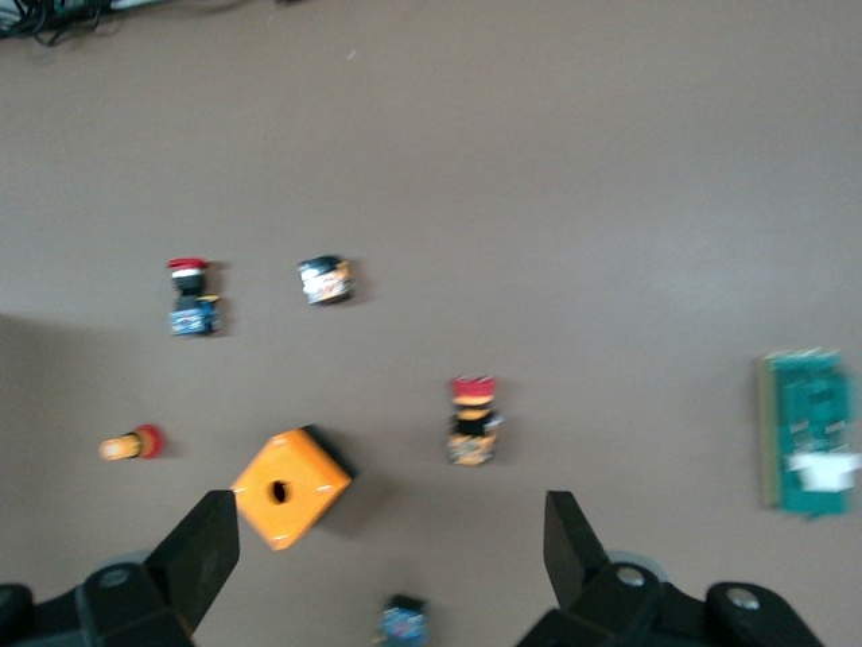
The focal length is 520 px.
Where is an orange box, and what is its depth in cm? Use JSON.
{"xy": [286, 487], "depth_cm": 47.0}
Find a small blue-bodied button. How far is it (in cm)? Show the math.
Pixel: (406, 624)
Edges: (380, 620), (427, 620)
Span in the image = 427 − 380 = 47 px
Actual span ≈ 4.3 cm
Depth = focal length × actual span / span in the image = 520 × 4.3 / 47 = 47.6 cm
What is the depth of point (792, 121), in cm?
41.7
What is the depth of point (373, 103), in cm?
51.1
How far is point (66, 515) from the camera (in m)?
0.601
